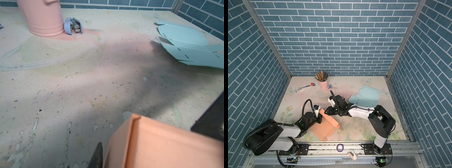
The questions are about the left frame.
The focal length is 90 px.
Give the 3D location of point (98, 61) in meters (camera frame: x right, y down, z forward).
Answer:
(-0.033, -0.048, 0.230)

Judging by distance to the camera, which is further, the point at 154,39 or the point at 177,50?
the point at 154,39

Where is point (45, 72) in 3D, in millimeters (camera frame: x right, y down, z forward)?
(-132, -21, 185)

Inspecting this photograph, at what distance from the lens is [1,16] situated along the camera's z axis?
0.28m

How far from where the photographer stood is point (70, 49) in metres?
0.24

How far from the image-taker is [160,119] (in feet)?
0.53

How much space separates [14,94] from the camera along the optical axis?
0.15m

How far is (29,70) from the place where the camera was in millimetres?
181

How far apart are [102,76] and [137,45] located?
0.582 ft

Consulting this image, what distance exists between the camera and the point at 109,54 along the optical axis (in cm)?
25.6

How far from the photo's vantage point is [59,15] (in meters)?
0.25

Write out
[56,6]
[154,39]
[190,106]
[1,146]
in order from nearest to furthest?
[1,146], [190,106], [56,6], [154,39]

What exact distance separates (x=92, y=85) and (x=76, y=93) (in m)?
0.03

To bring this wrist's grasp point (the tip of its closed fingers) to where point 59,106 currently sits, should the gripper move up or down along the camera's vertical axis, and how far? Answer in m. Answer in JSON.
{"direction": "up", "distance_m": 0.025}

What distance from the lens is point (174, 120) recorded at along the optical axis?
16.6cm

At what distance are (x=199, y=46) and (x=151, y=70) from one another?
0.960 ft

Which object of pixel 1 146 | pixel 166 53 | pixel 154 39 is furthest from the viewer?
pixel 154 39

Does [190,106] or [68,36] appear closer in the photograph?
[190,106]

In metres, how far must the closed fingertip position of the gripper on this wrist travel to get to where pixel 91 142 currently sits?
0.05

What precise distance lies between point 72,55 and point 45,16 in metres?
0.10

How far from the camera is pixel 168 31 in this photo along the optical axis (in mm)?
418

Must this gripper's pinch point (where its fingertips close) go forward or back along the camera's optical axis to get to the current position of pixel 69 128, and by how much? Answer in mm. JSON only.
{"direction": "forward", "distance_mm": 40}

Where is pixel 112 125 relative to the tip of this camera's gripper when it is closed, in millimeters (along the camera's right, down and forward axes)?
(4, 3, 52)

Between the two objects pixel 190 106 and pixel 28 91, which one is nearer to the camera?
pixel 28 91

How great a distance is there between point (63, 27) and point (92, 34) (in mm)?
80

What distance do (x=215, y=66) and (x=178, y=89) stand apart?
0.15 meters

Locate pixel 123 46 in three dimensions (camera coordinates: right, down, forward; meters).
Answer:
(0.033, -0.104, 0.291)
